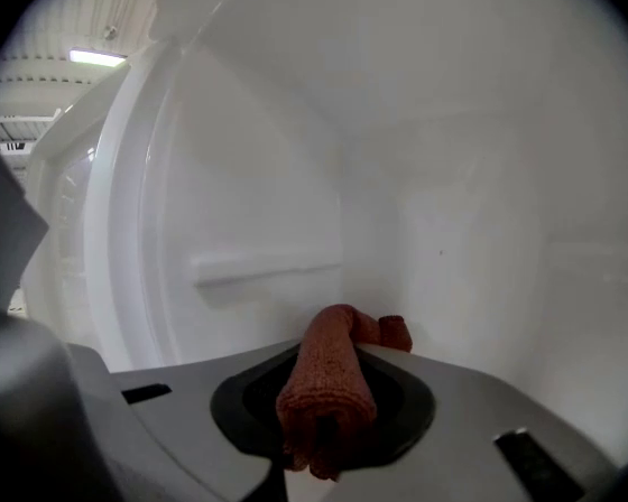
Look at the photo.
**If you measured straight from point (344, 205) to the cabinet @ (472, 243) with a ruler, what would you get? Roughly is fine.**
12 cm

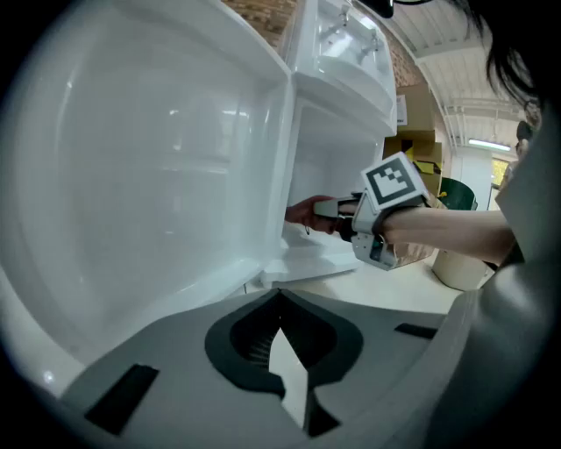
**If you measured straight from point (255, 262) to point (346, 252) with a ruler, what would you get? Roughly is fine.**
26 cm

